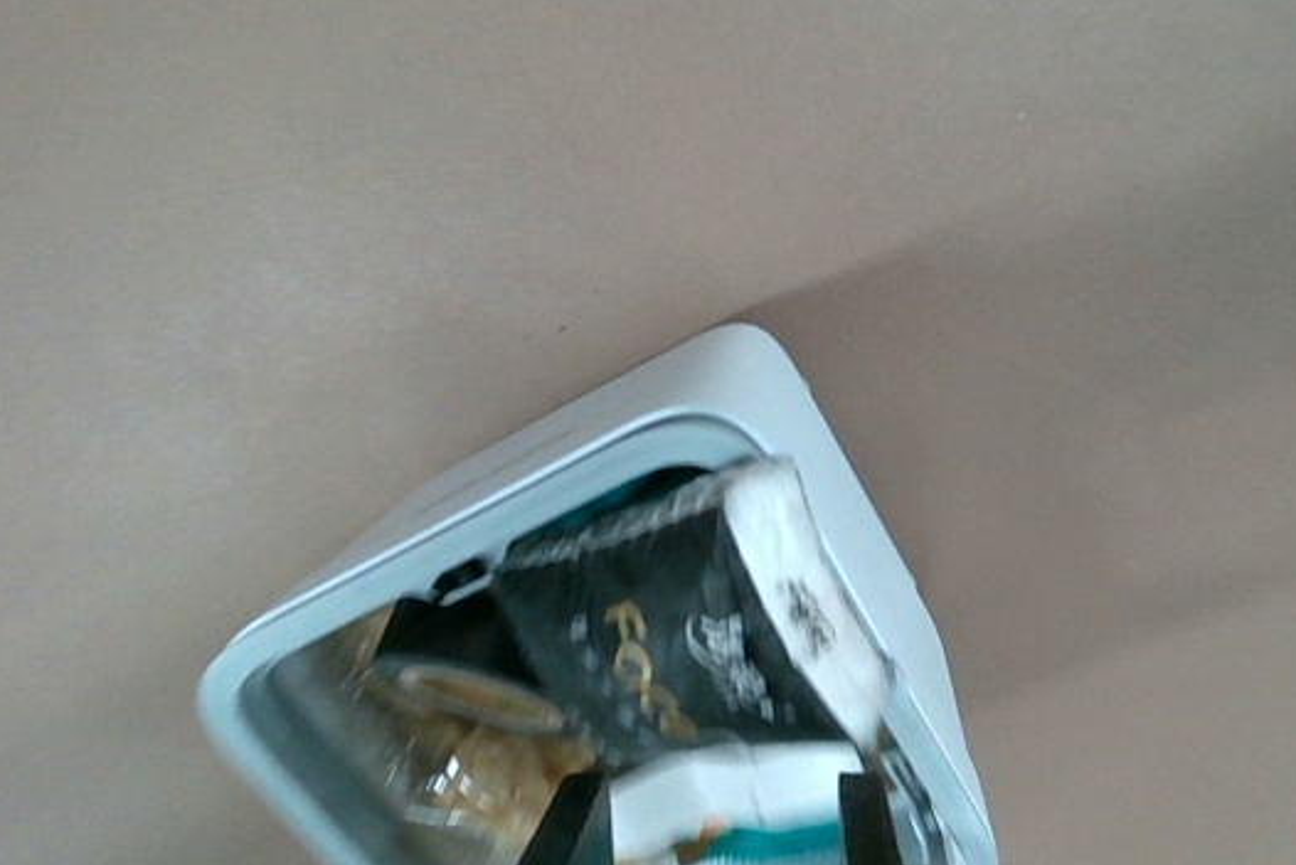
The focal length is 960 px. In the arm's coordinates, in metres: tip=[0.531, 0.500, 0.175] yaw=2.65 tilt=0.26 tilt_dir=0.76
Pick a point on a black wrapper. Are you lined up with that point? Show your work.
Black wrapper: at (634, 629)
Spot straight below the gripper: (741, 719)
Offset right in the image: about -0.021 m
Offset up in the image: about 0.018 m
Image right, in the arm's axes = (cos(yaw), sin(yaw)) = (cos(2.65), sin(2.65)) = (-0.882, 0.472)
Image up, in the arm's axes = (-sin(yaw), cos(yaw)) = (-0.472, -0.882)
Move = offset right * image right + offset up * image up = -0.021 * (-0.882, 0.472) + 0.018 * (-0.472, -0.882) = (0.010, -0.026) m
Goal = tip + move = (0.531, 0.500) + (0.010, -0.026) = (0.541, 0.474) m
Distance to move = sqrt(0.010^2 + (-0.026)^2) = 0.028 m
Lined up (within 0.02 m)? 0.028 >= 0.02, so no
